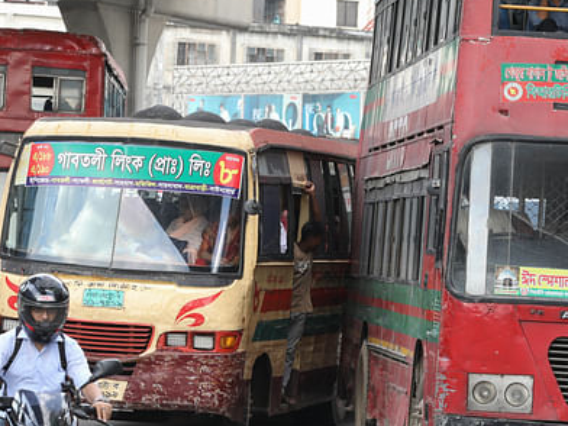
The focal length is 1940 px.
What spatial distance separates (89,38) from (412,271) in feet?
40.1

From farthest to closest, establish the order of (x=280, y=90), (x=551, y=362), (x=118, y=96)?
(x=280, y=90)
(x=118, y=96)
(x=551, y=362)

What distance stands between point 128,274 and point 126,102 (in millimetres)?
16232

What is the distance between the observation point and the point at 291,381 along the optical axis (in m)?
18.2

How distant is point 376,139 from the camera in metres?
18.3

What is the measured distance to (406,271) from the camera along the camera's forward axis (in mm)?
15276

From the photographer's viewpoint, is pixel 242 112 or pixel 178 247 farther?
pixel 242 112

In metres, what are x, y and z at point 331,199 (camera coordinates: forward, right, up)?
(19.77, 0.48, 0.14)

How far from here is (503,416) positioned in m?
12.8

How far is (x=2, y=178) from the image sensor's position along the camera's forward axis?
1015 inches

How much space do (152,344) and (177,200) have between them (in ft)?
4.41

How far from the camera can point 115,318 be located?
1583 cm

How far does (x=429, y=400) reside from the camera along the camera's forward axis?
13.2 m

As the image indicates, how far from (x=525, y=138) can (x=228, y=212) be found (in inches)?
160

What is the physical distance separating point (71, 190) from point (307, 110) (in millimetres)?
58074

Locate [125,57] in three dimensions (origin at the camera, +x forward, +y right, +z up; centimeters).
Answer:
(4333, -356, 349)

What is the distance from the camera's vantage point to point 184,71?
78.1m

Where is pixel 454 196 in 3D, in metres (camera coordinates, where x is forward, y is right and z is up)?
(13.04, 1.15, 0.11)

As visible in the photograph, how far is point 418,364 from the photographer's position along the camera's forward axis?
1429cm

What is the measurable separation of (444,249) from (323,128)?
61.4 metres

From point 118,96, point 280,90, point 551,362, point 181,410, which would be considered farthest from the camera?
point 280,90

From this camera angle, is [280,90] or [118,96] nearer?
[118,96]

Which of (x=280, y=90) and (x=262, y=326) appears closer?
(x=262, y=326)
